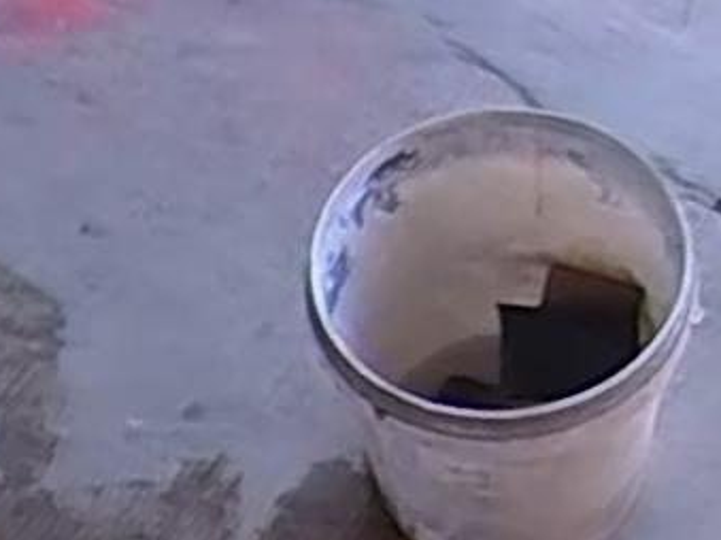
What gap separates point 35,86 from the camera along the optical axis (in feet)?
5.478

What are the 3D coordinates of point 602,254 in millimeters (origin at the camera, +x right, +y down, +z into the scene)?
(211, -14, 1303)

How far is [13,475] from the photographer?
4.687ft

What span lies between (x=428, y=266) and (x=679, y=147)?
37.5 centimetres

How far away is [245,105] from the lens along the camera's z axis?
1.692 meters

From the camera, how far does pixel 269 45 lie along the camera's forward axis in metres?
1.760

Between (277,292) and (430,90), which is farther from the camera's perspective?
(430,90)

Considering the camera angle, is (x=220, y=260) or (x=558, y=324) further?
(x=220, y=260)

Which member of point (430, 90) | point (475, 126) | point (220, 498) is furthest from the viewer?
point (430, 90)

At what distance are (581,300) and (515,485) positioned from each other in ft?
0.782

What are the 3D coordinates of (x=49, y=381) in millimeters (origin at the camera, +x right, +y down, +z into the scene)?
(-297, 108, 1482)

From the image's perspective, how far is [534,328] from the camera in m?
1.352

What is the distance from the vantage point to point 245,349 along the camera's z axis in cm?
150.3

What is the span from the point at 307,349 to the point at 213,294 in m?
0.133

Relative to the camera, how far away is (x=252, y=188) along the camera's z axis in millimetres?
1614

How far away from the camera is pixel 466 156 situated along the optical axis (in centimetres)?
128.4

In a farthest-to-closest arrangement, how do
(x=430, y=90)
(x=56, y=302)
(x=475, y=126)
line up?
(x=430, y=90)
(x=56, y=302)
(x=475, y=126)

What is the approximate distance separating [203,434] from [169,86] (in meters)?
0.457

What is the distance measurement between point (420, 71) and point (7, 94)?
45.0 cm

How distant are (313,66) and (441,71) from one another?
0.145 metres

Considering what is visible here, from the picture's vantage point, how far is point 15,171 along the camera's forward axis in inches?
64.83

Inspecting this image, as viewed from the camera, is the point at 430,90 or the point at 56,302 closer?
the point at 56,302

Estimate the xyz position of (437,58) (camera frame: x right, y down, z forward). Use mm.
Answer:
(89, -243, 1744)
